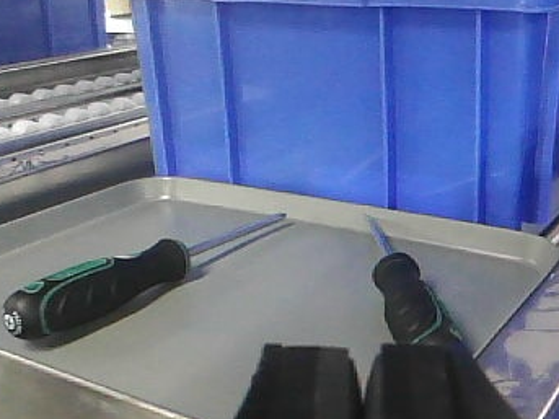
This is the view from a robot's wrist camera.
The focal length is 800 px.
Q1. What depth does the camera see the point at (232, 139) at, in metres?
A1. 0.607 metres from the camera.

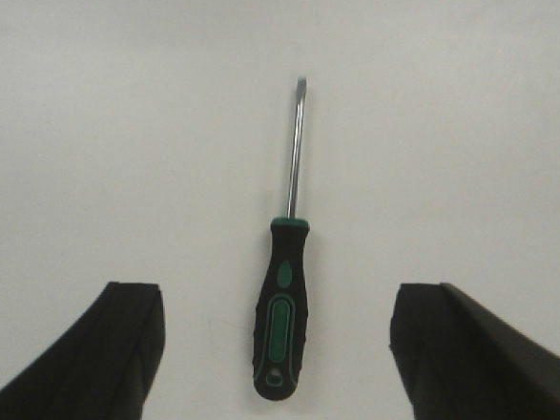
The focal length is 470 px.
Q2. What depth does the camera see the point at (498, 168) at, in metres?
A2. 0.309 metres from the camera.

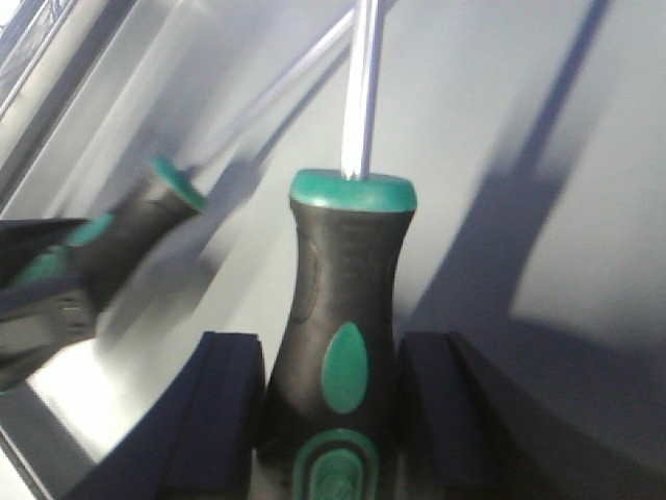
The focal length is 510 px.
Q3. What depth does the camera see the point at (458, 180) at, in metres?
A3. 0.150 metres from the camera.

